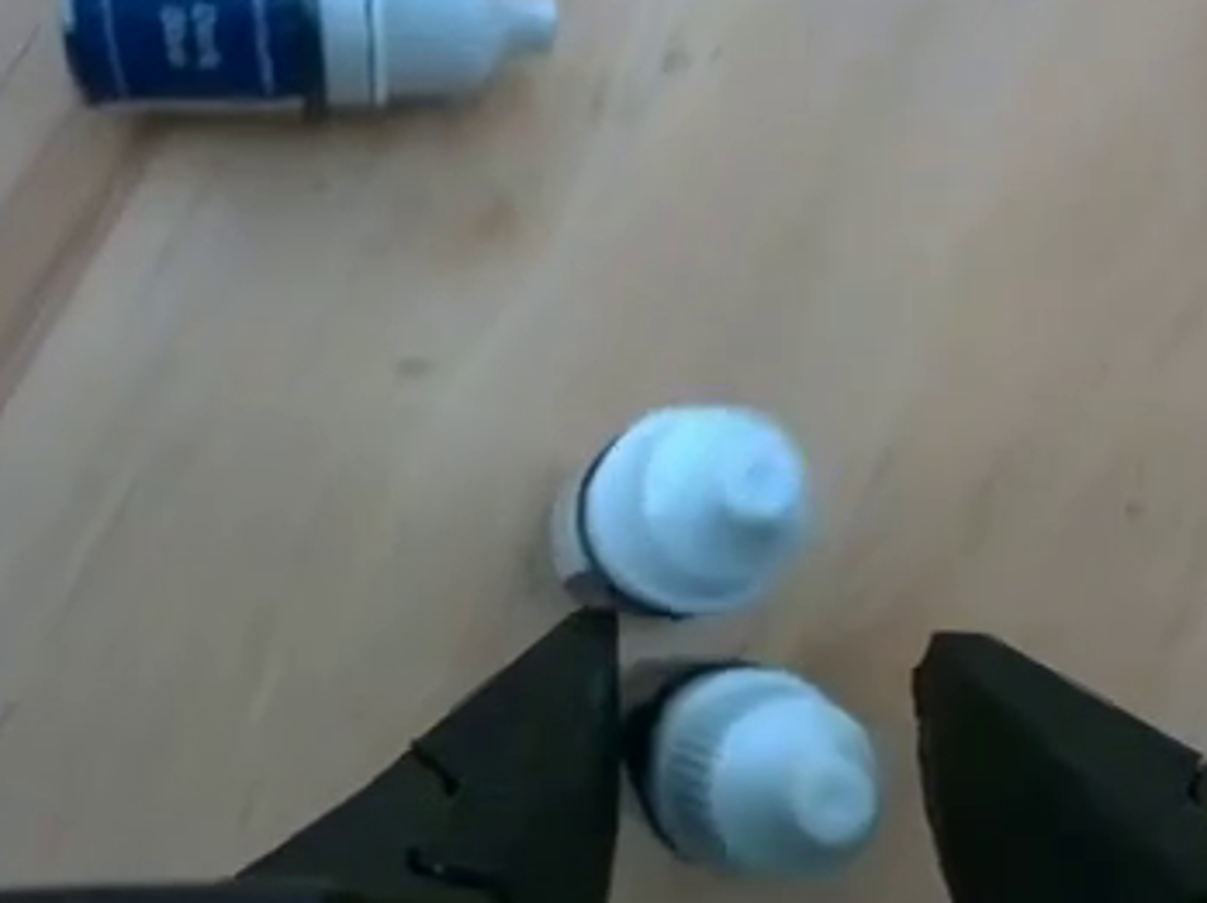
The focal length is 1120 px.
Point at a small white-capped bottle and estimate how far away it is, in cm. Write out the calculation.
Pixel: (683, 513)
Opposite edges: (679, 409), (679, 614)
Apparent span = 614 - 409 = 205 px
True span ≈ 1.7 cm
Depth = focal length × true span / apparent span = 1120 × 1.7 / 205 = 9.3 cm
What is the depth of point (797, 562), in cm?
13.0
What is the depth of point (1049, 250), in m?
0.144
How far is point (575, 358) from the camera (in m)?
0.127
